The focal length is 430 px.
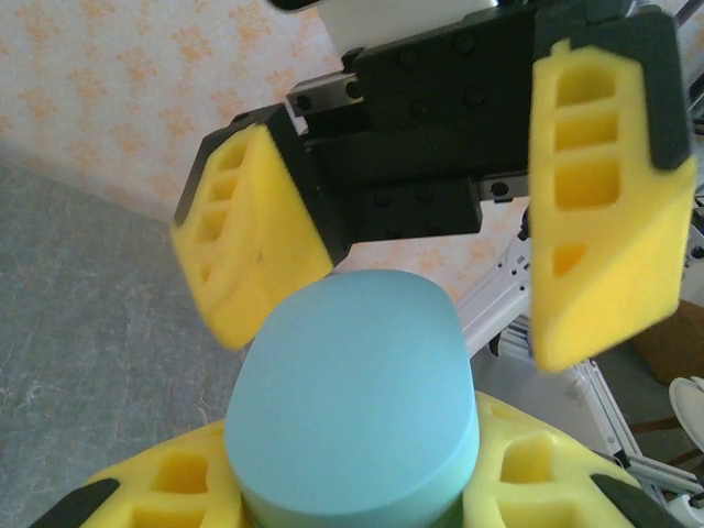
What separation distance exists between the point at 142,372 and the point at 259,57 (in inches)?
18.20

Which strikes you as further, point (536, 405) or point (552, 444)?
point (536, 405)

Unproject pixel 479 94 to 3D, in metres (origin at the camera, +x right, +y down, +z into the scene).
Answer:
(0.039, -0.050, 0.125)

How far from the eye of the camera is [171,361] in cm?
55.0

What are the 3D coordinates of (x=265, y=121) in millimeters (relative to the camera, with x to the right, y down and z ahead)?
(-24, -43, 129)

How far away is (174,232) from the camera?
4.85 inches

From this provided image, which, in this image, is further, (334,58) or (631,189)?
(334,58)

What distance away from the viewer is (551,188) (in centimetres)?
7.9

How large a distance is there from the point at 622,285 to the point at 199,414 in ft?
1.72

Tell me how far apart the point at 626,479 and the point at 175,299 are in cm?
63.5

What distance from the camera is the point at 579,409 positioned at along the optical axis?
82.7cm

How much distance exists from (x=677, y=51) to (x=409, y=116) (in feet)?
0.23

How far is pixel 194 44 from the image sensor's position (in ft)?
2.04

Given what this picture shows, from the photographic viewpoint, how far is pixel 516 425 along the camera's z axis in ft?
0.24

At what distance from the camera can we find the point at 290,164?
14.0cm

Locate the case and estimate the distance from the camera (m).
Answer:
(352, 407), 0.065 m

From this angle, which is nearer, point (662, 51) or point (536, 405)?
point (662, 51)

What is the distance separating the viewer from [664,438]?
84.49 inches
